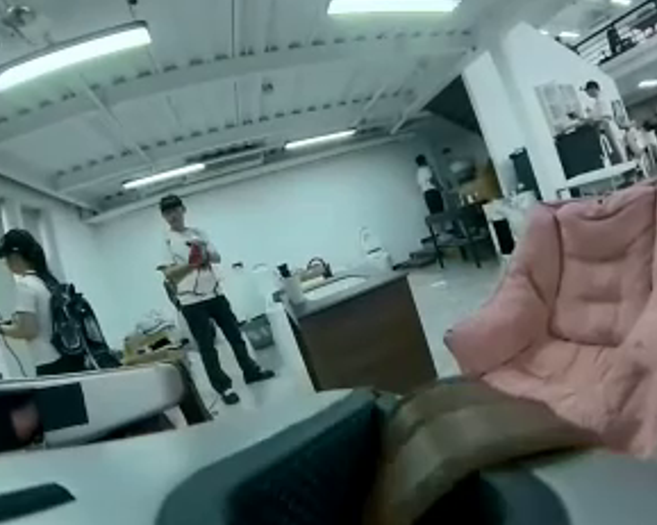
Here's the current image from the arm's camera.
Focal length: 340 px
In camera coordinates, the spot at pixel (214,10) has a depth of 212.8cm.
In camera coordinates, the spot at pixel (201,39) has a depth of 244.6cm.
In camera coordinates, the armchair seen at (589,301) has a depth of 91.6cm.
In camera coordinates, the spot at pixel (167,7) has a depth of 194.2cm.
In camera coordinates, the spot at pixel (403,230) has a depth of 474.9cm.
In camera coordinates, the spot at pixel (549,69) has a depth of 330.2cm.
